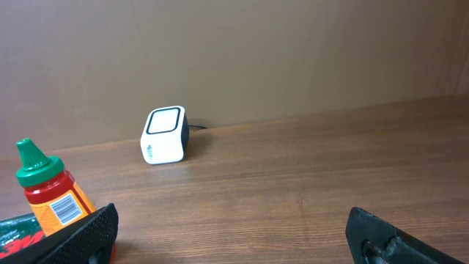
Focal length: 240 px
The forward offset of the bottle at (61, 204) from the gripper's fingertips along the tool axis is 54mm.
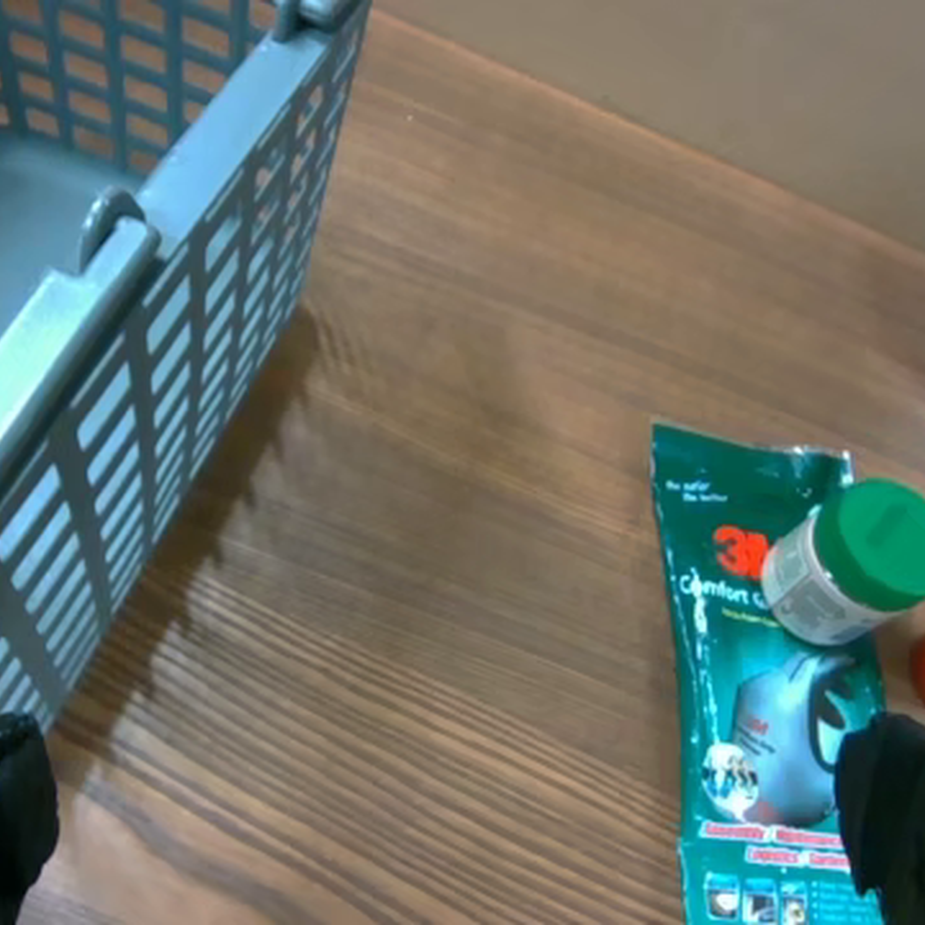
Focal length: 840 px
The forward offset of the packet at (777, 692) from the gripper's fingertips along the tool axis is 279mm.
